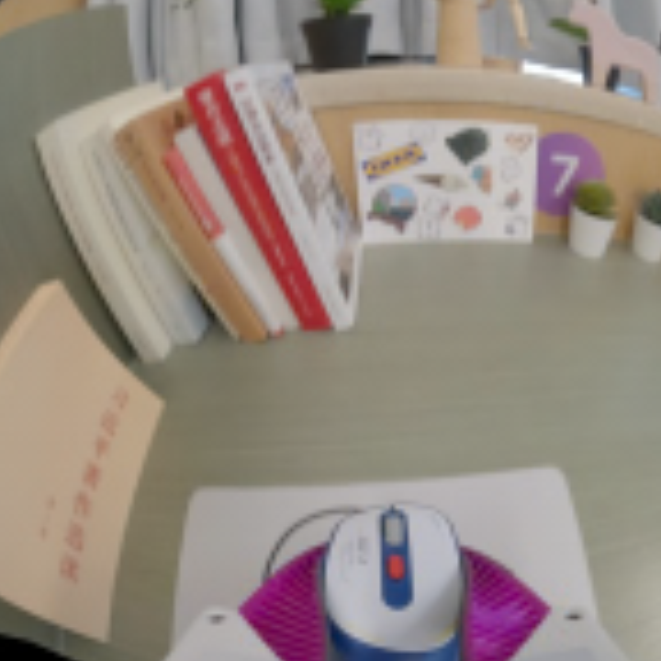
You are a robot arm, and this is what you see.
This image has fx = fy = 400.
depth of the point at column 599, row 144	36.9 centimeters
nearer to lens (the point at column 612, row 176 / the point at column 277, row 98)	The point at column 277, row 98
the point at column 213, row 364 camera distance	35.8 centimeters
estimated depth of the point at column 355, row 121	40.0 centimeters
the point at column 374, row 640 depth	9.3 centimeters
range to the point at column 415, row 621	9.7 centimeters
